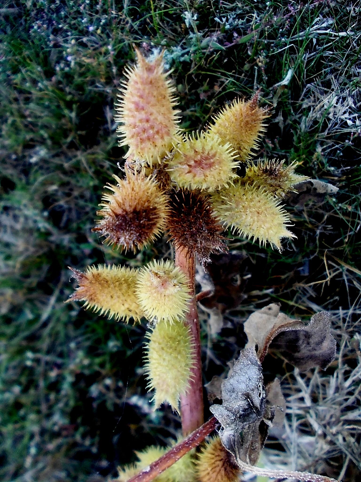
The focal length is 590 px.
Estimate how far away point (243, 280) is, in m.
0.215
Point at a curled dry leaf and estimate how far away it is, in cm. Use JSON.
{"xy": [244, 408], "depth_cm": 16.9}
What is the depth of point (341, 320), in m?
0.208
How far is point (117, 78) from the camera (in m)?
0.211
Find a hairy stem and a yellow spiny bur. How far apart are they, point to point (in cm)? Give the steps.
Hairy stem: pixel (196, 379), depth ≈ 18.2 cm
Yellow spiny bur: pixel (147, 111), depth ≈ 13.6 cm
Gap in the image plane ≈ 7.4 cm
Depth gap = 18.2 - 13.6 = 4.6 cm
Straight-line distance = sqrt(gap in the image plane^2 + depth gap^2) = sqrt(7.4^2 + 4.6^2) = 8.7 cm
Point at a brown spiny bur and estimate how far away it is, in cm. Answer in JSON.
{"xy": [132, 212], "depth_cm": 13.7}
